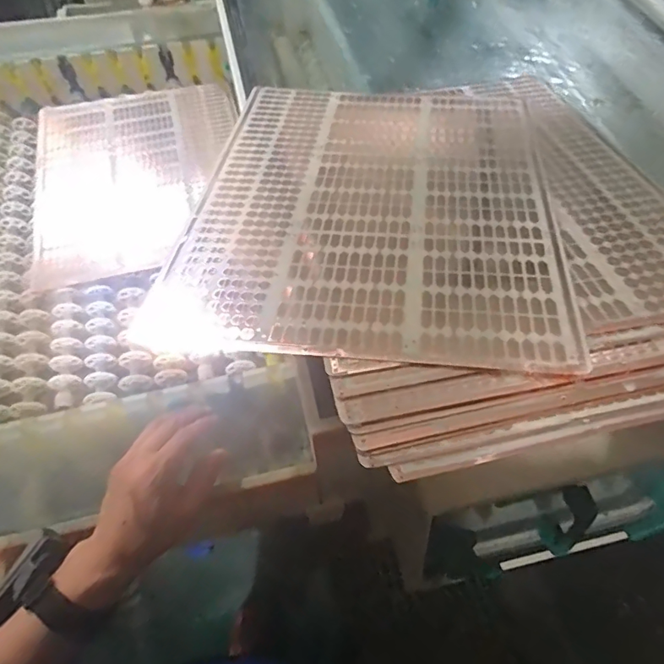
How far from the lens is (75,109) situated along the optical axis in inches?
32.76

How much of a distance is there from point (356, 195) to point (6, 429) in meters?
0.437

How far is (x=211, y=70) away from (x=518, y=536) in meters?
0.957

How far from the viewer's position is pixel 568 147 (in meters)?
0.503

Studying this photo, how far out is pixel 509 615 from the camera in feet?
4.257

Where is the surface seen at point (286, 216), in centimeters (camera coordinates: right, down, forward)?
(-4.3, -11.1, 45.9)

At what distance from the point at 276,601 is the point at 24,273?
1122 millimetres

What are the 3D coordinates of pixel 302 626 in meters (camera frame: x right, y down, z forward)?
(-0.082, 0.832, 1.349)

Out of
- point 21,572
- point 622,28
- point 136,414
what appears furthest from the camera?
point 622,28

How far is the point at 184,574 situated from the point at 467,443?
3.882 ft

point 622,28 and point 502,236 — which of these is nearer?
point 502,236

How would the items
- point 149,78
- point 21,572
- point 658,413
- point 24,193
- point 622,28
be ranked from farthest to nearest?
point 149,78
point 24,193
point 622,28
point 21,572
point 658,413

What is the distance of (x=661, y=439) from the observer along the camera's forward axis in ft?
1.705

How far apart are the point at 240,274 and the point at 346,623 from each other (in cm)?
127.1

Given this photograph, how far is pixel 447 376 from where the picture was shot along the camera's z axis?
0.335 metres

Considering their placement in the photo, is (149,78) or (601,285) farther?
(149,78)

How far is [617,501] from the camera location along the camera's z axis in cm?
74.6

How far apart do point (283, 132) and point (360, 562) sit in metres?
1.226

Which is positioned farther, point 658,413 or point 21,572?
point 21,572

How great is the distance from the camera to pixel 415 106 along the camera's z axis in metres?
0.573

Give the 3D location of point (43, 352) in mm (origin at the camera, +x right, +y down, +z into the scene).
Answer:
(-388, 28, 642)

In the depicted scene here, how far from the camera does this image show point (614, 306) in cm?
36.2

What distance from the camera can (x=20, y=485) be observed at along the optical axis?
495 mm
